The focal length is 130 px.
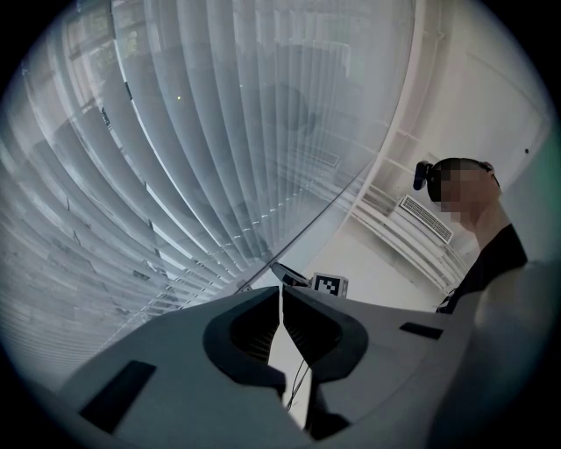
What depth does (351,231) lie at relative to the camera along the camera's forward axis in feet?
5.914

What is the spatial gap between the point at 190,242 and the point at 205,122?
12.8 centimetres

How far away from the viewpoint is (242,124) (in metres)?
0.105

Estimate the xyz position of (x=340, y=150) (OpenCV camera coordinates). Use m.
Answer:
(0.149, -0.183, 0.289)

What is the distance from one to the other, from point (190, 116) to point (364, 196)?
2.212 m

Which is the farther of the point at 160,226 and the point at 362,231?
the point at 362,231

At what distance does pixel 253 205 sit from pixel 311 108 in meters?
0.162

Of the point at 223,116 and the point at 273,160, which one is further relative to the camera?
the point at 273,160

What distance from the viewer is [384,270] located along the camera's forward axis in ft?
4.913

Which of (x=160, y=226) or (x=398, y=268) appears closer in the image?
(x=160, y=226)

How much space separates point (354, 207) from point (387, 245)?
36.78 inches

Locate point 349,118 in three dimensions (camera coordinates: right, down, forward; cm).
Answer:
(15.3, -23.5, 23.1)

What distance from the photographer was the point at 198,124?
8.0 centimetres

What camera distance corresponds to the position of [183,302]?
0.606ft

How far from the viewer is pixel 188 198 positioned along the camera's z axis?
0.368ft

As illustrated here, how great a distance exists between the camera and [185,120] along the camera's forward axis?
0.071 metres

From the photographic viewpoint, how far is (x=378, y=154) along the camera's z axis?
0.779 meters

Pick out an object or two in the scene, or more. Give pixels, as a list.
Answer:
- wall vent (427, 219)
